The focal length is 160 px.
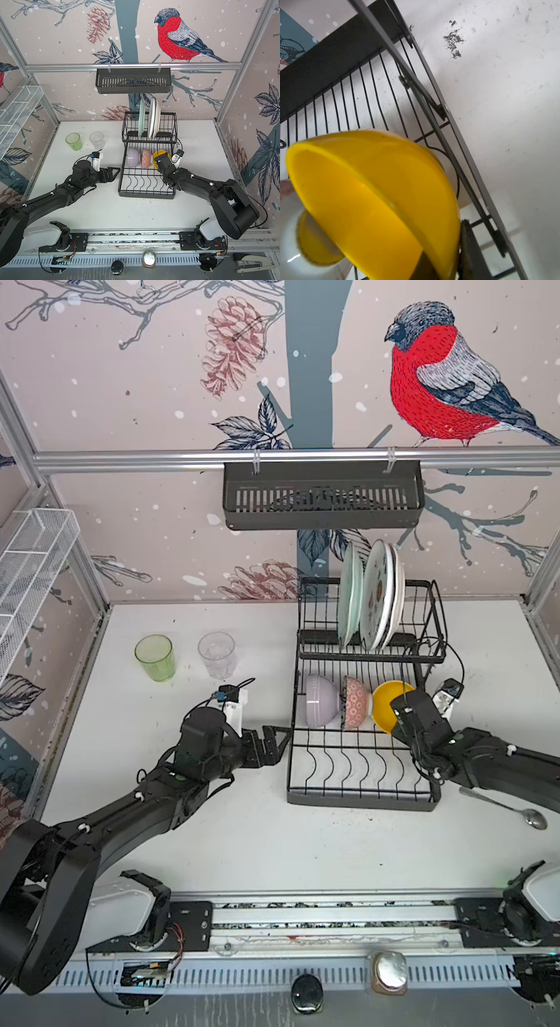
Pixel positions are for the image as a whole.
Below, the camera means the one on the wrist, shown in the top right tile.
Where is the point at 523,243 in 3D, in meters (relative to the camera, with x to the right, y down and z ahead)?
(0.089, 0.084, 0.121)

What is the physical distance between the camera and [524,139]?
0.140 metres

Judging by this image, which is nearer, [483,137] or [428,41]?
[483,137]

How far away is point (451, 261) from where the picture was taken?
0.064 m

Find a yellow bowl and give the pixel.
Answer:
(373, 194)

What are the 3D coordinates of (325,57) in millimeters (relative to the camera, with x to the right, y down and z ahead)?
(-125, -105, 243)

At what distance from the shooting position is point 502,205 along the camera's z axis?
0.136 m

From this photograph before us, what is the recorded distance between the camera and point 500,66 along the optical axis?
0.563 feet

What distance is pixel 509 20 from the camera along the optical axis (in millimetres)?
182

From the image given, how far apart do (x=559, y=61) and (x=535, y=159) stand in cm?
10.6

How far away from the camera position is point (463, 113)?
0.179 m

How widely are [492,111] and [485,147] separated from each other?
0.131ft

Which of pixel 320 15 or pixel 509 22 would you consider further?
pixel 320 15

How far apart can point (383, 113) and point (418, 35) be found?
0.129 meters

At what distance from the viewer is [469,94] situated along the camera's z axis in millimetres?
182

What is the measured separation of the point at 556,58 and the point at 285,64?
544mm

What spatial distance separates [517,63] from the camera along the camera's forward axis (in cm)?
16.3

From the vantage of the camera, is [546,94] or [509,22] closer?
[546,94]
